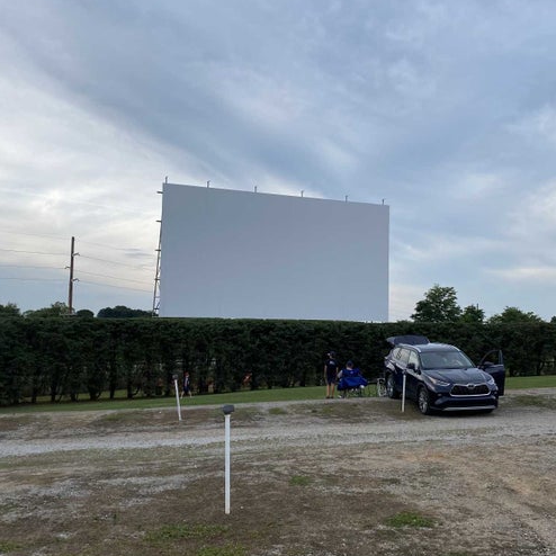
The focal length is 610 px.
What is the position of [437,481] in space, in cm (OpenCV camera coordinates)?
(189, 241, 722)

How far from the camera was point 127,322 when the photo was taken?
25.1 m

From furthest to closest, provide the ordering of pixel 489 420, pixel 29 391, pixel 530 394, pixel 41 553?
pixel 29 391 → pixel 530 394 → pixel 489 420 → pixel 41 553

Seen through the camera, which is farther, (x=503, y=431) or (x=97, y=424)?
(x=97, y=424)

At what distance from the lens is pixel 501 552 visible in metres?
5.26

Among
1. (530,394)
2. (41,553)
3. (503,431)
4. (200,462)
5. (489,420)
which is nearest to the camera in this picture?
(41,553)

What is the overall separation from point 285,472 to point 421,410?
8924 mm

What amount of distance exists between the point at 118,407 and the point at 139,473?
12.2 meters

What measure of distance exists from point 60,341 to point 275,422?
12090 mm

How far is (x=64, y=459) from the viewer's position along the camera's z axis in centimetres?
1067

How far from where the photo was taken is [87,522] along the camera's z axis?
19.3 ft

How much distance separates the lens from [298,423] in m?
15.0

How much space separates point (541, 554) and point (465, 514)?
95cm

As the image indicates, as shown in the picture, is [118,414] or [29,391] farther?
[29,391]

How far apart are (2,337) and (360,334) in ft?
49.7

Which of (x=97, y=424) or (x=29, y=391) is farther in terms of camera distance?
(x=29, y=391)

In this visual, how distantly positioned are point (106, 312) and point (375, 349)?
35.2 m

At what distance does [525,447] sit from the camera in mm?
9217

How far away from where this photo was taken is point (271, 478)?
24.0 ft

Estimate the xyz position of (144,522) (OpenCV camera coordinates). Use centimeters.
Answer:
(-127, 234, 585)

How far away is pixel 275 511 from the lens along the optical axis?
614 centimetres

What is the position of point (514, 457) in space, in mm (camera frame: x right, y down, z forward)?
(3253, 2468, 8361)

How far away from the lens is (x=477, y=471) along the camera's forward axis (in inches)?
300
